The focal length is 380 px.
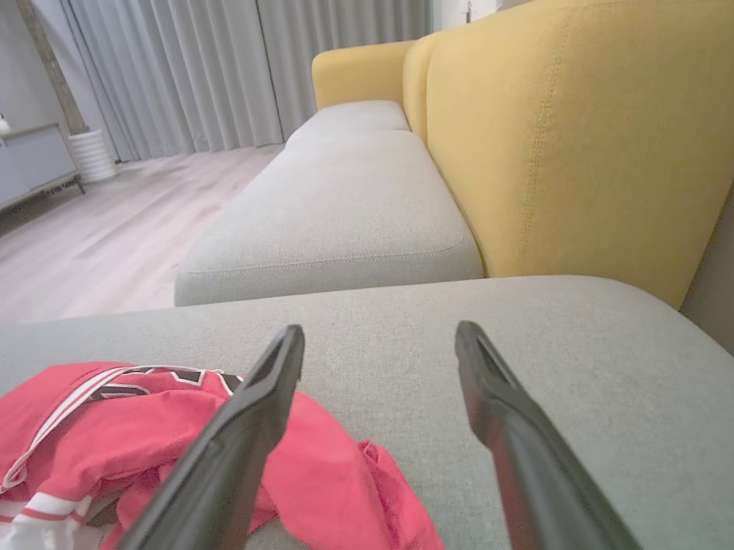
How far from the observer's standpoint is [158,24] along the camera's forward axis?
330.4 cm

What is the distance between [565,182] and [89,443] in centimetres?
56.4

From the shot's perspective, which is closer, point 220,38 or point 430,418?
point 430,418

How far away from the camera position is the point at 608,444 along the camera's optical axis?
24.7 centimetres

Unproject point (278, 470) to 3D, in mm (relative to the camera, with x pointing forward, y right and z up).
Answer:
(199, -49, -107)

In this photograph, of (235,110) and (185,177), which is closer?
(185,177)

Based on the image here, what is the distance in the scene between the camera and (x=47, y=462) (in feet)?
0.730

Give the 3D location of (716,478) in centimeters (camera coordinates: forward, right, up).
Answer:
(22.0, 22.7, -13.2)

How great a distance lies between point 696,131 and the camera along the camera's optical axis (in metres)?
0.460

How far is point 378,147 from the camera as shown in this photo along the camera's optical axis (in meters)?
1.236

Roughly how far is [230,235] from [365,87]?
7.540 feet

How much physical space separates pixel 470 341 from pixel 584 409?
241 mm

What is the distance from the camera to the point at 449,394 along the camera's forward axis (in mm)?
295

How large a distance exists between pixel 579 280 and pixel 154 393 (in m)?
0.470

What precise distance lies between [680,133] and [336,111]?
2101mm

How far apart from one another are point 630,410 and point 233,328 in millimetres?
380

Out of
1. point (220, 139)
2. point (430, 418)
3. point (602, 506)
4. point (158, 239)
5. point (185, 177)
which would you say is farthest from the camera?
point (220, 139)

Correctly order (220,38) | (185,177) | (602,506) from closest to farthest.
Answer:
(602,506) < (185,177) < (220,38)

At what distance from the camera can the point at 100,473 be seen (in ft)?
0.682

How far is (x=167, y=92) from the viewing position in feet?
11.653

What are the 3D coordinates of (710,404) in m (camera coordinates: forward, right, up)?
(0.273, 0.269, -0.101)

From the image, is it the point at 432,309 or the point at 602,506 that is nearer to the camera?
the point at 602,506

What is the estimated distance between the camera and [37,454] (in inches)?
8.90
